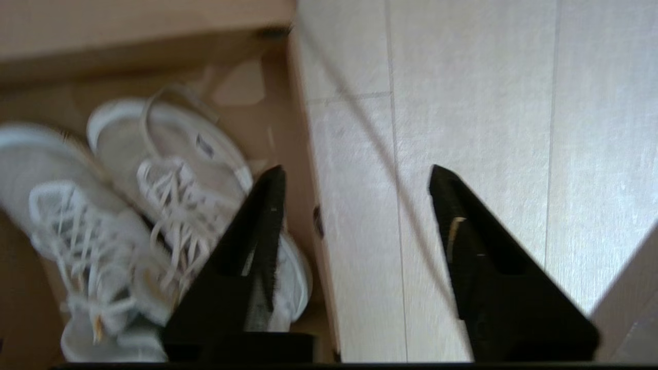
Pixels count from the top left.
> What distance is there between the point at <106, 297> and the point at <330, 251> (centimeters)? A rough figure will do. Don't use digits.
Twenty-three centimetres
> What distance is there between the point at <628, 63> and the point at <603, 56> (centimeters)? A rough figure will do. Don't use digits.
Three centimetres
> What distance is there between the point at <128, 132> and the point at <560, 148> (centimeters)? A rough figure will do. Don't use digits.
Forty-eight centimetres
> The point at <106, 297> further away than the point at <628, 63>?
No
> Need the farther of the point at <18, 313> and the point at <560, 148> from the camera.
The point at <560, 148>
> Check whether the distance from the camera to the point at <330, 251> is below 83 centimetres.
Yes
